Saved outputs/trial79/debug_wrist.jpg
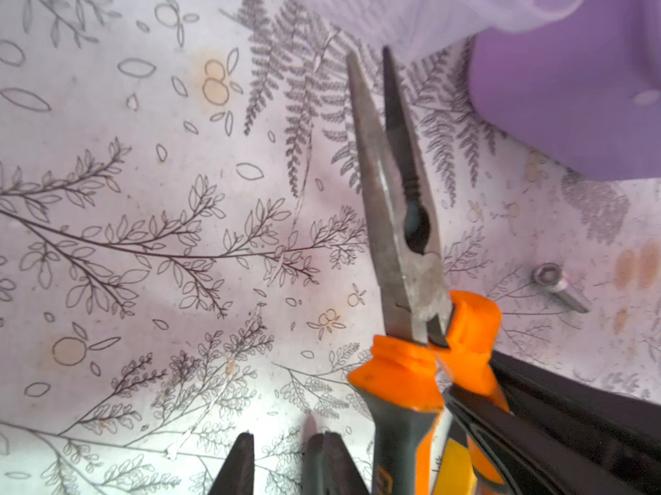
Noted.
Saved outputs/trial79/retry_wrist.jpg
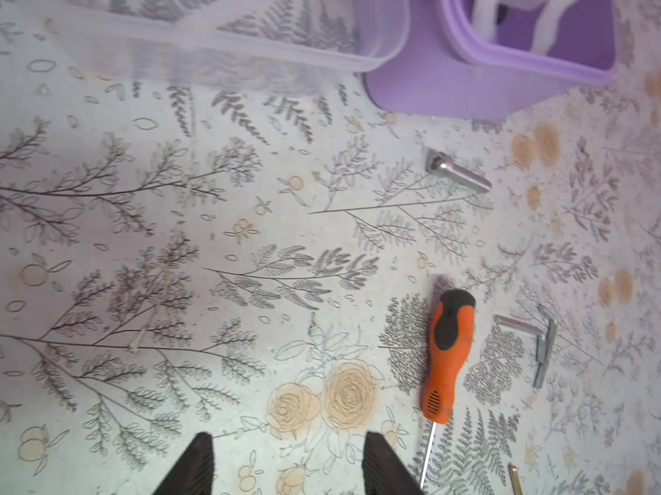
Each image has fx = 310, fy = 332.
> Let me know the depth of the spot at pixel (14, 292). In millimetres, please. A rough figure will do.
Approximately 116 mm.
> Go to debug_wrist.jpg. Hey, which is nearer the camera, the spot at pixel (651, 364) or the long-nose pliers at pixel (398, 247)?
The long-nose pliers at pixel (398, 247).
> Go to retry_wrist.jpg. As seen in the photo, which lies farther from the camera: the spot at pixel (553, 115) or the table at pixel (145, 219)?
The spot at pixel (553, 115).
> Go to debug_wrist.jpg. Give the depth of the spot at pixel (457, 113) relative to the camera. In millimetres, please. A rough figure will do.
Approximately 169 mm.
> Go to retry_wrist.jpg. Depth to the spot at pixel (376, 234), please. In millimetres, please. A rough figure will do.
Approximately 217 mm.
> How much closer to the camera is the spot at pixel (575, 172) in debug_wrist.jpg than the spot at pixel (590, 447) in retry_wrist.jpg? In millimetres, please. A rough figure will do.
103 mm.
